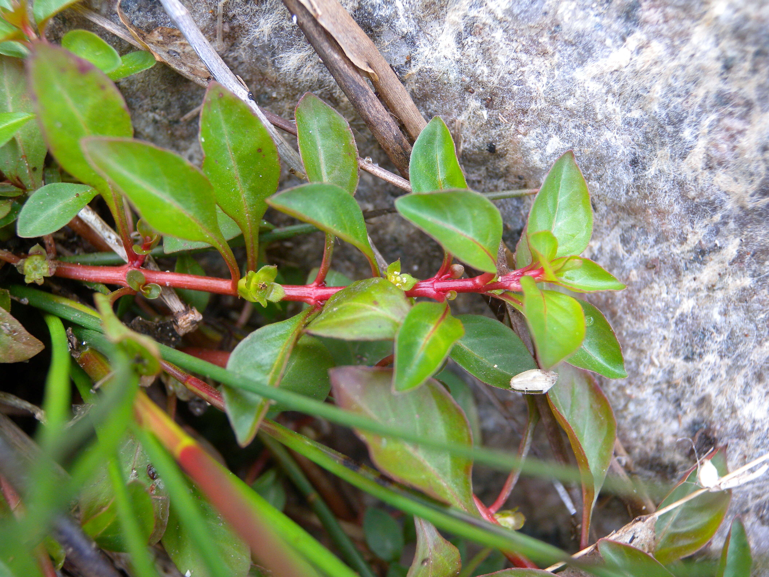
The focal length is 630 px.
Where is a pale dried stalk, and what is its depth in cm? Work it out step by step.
Position in the image: (167, 293)
Edge pixels: (84, 208), (196, 327)
Size in the image = sqrt((196 - 84)**2 + (327 - 208)**2) = 163 px
Real size ~ 2.1 cm
Depth = focal length * real size / size in the image = 630 * 2.1 / 163 = 8.1 cm
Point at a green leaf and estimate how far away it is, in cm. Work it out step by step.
Position in the image: (238, 161)
Edge pixels: (218, 84), (255, 267)
Size in the image = sqrt((255 - 218)**2 + (267 - 84)**2) = 187 px
Real size ~ 2.1 cm
Depth = focal length * real size / size in the image = 630 * 2.1 / 187 = 7.1 cm
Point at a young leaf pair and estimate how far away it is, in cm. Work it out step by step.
Position in the image: (569, 272)
Edge pixels: (555, 162), (578, 366)
Size in the image = sqrt((578 - 555)**2 + (366 - 162)**2) = 205 px
Real size ~ 2.3 cm
Depth = focal length * real size / size in the image = 630 * 2.3 / 205 = 7.1 cm
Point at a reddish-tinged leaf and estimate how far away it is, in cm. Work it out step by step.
Position in the image: (584, 430)
Edge pixels: (575, 368), (586, 545)
Size in the image = sqrt((586 - 575)**2 + (545 - 368)**2) = 177 px
Real size ~ 2.2 cm
Depth = focal length * real size / size in the image = 630 * 2.2 / 177 = 7.8 cm
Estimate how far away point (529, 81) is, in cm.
7.8
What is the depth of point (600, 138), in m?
0.078
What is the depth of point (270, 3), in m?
0.080
